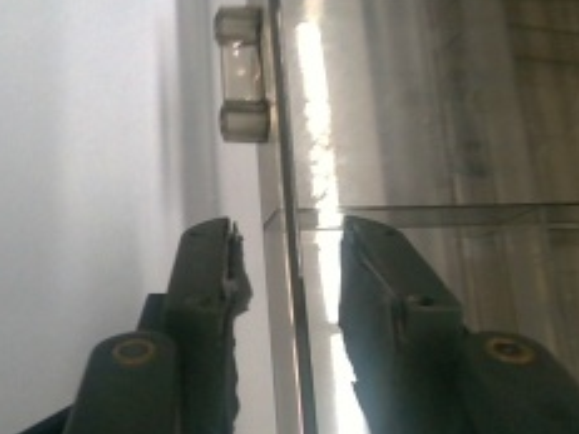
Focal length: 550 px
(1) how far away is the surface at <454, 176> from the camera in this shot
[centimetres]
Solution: 19.1cm
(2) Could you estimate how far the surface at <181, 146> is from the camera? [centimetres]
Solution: 17.0cm
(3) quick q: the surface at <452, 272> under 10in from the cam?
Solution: Yes
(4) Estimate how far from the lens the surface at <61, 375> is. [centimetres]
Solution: 14.4cm
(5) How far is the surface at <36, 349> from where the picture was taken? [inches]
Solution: 5.7in
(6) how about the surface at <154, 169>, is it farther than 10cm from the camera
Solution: Yes
